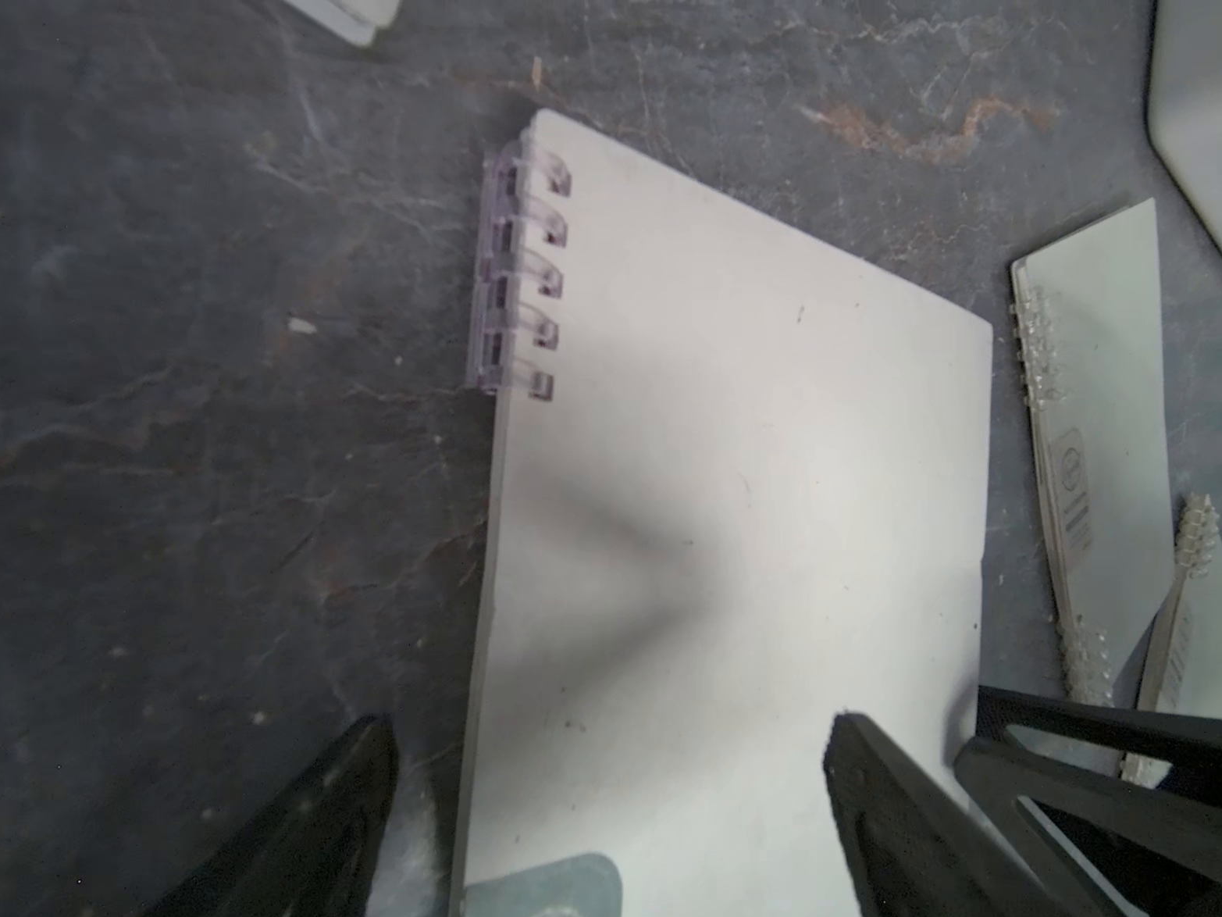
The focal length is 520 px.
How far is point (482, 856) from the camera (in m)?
0.102
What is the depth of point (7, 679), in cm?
7.3
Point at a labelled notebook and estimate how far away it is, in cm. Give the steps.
Position in the image: (1088, 281)
Edges: (1082, 229), (1112, 681)
Size in the image = √((1112 - 1082)² + (681 - 229)²) = 453 px
Actual size ≈ 21.1 cm
Distance from the camera = focal length · actual size / size in the image = 520 · 21.1 / 453 = 24.2 cm
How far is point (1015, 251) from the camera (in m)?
0.218
